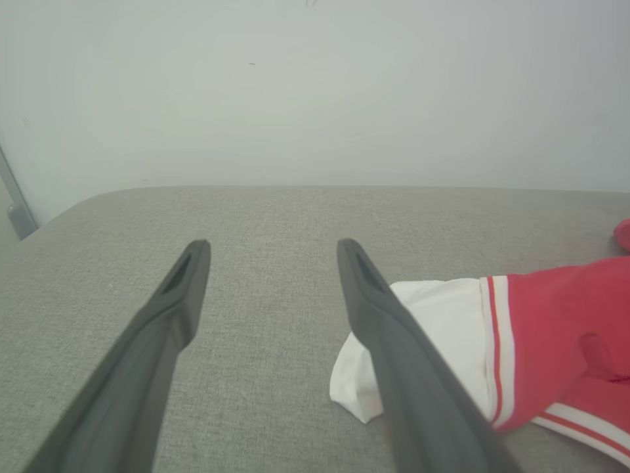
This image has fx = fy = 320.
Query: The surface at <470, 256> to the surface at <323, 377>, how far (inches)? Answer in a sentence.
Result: They're about 7.6 in apart.
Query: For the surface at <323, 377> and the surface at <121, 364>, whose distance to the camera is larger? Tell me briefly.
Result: The surface at <323, 377>, I'd say.
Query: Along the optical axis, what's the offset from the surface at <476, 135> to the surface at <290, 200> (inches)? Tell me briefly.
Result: Just about -8.0 in.
